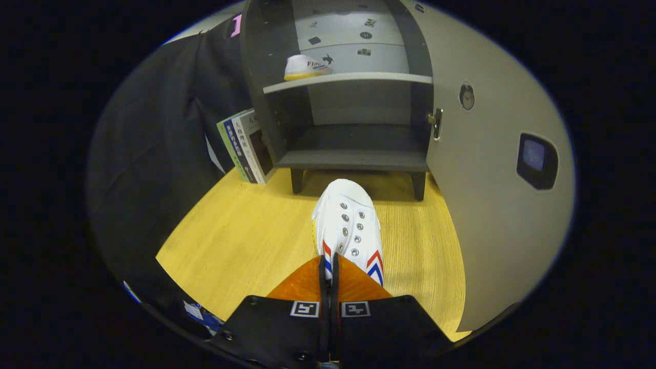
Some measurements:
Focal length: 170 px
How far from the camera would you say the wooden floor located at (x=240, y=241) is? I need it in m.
0.330 metres

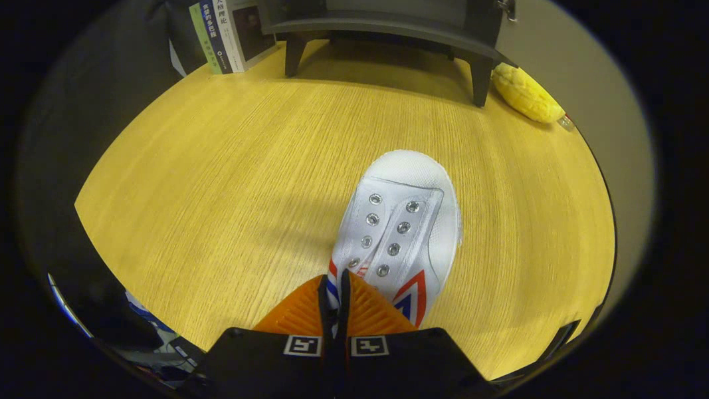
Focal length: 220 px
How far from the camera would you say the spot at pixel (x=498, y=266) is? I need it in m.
0.160 metres

